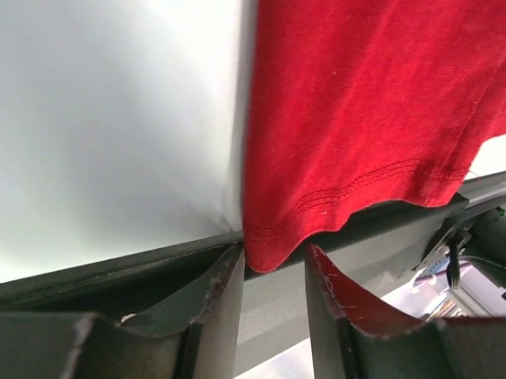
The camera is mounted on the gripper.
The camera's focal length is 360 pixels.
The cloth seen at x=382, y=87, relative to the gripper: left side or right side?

I'd say right.

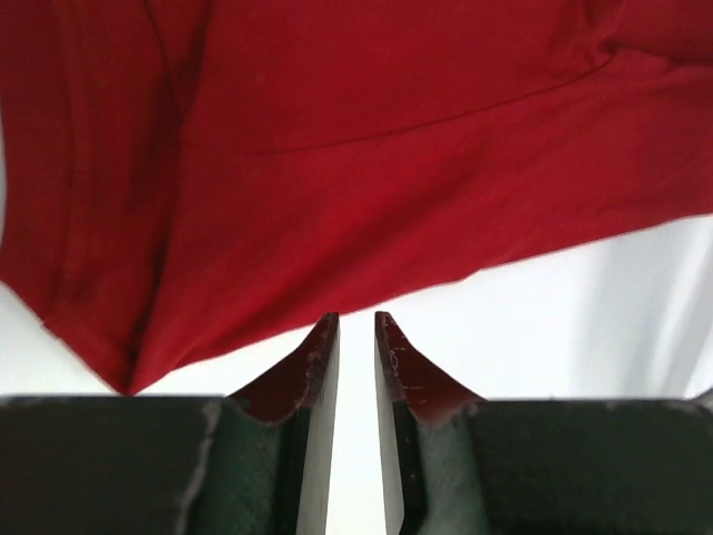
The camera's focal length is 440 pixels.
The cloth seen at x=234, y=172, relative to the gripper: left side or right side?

I'd say left.

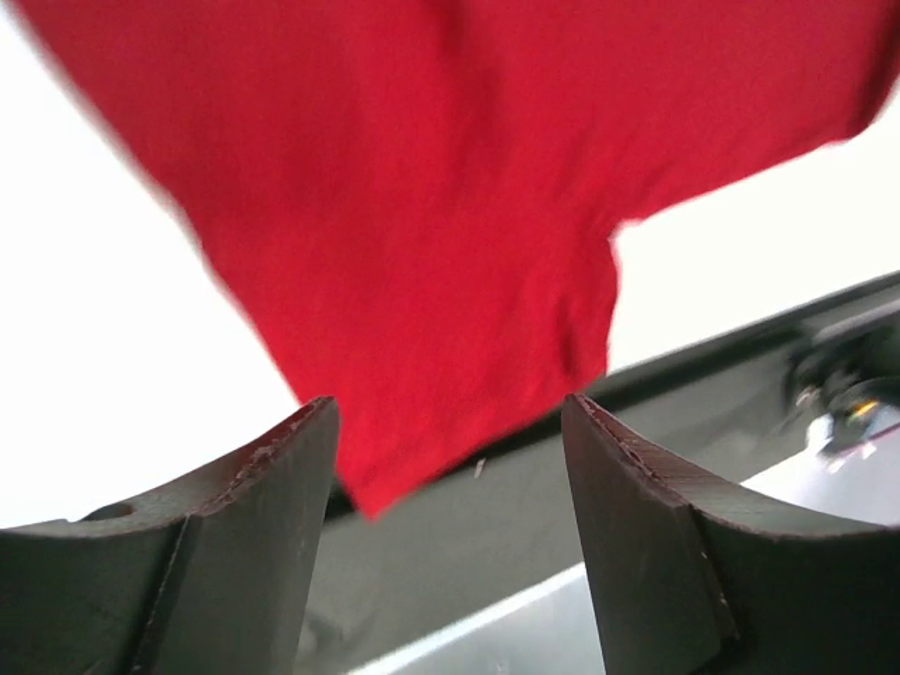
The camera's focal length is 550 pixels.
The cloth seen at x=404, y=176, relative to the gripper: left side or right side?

I'd say left.

